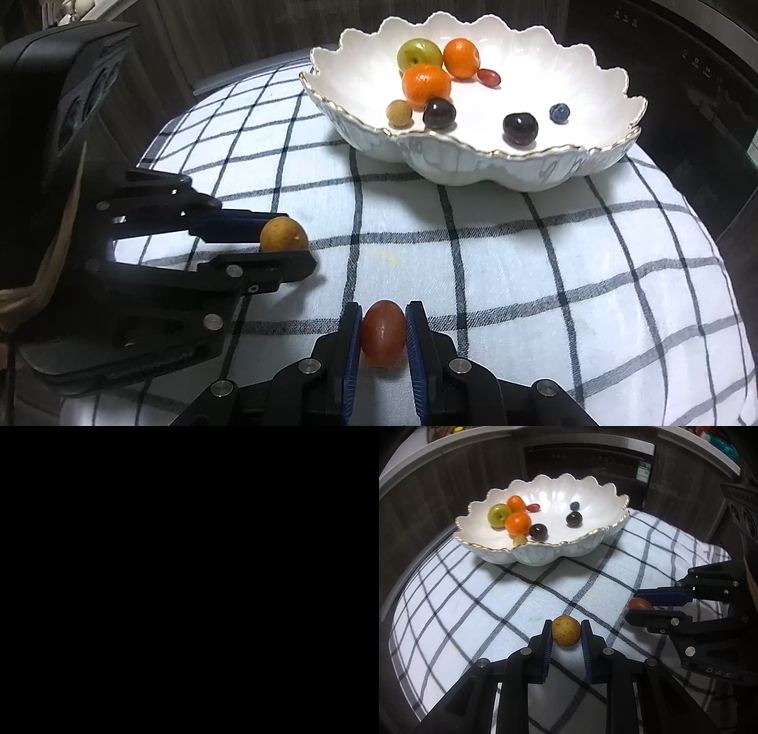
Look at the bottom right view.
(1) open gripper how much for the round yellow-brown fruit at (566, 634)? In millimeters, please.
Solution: 22 mm
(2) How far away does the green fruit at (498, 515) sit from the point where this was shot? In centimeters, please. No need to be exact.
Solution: 21 cm
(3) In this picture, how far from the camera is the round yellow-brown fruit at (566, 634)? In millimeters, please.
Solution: 103 mm
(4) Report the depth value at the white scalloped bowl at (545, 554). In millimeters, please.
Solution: 133 mm
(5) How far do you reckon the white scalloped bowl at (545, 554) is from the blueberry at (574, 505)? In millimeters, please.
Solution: 187 mm
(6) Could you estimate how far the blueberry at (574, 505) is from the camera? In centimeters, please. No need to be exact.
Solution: 26 cm
